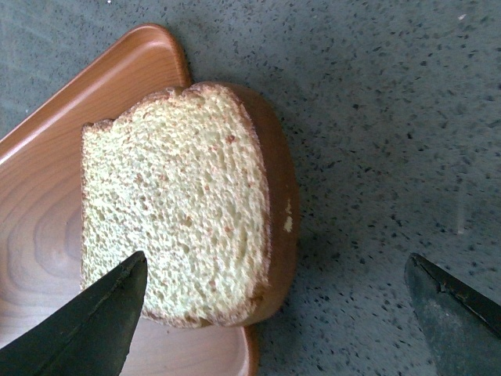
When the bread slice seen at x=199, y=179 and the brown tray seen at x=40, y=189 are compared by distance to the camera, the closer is the bread slice.
